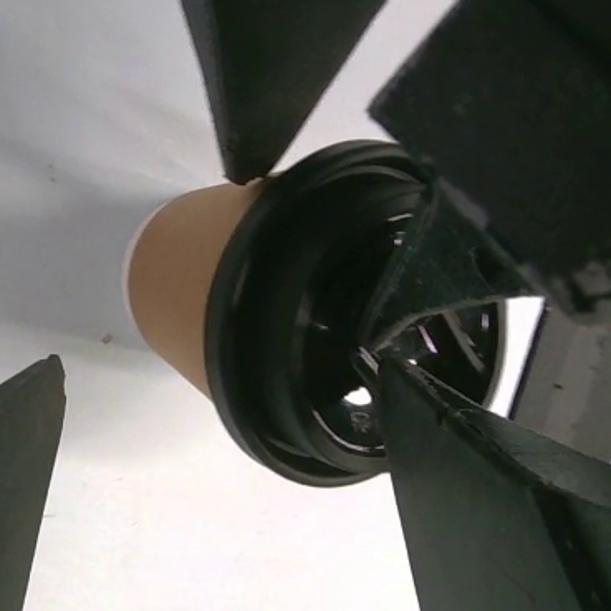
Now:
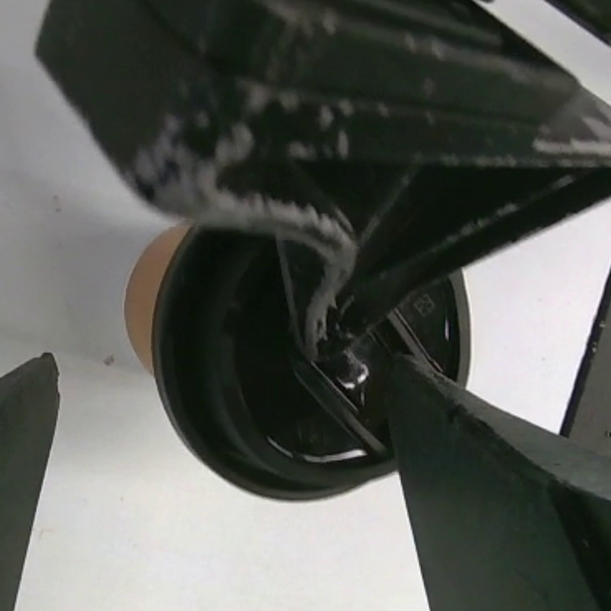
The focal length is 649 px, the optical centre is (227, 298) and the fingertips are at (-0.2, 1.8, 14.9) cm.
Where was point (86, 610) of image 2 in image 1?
[85, 592]
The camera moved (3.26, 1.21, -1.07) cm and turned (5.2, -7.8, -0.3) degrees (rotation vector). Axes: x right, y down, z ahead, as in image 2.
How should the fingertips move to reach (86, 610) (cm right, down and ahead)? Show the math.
Same point in image 1: (85, 592)
Lens distortion: small
With the camera's turn undone = (85, 592) rotated by (-5.2, 7.8, 0.3) degrees = (169, 659)
Parallax in x = 169 - 86 = 83 px
Pixels from centre = 169 - 227 = -58 px
Depth = (focal length × move right - pixels from centre × move ahead) / parallax = (649 × 3.26 - (-58) × (-1.07)) / 83 = (2115.74 - 62.06) / 83 = 2053.68 / 83 = 24.7 cm
Right of the camera = (x - centre x) × depth / focal length = (86 - 227) × 24.7 / 649 = -5.4 cm
Down from the camera = (y - centre y) × depth / focal length = (610 - 298) × 24.7 / 649 = 11.9 cm
From the fingertips = (right, down, depth) - fingertips = (-5.4, 11.9, 24.7) - (-0.2, 1.8, 14.9) = (-5.2, 10.1, 9.8) cm
Between the fingers? no
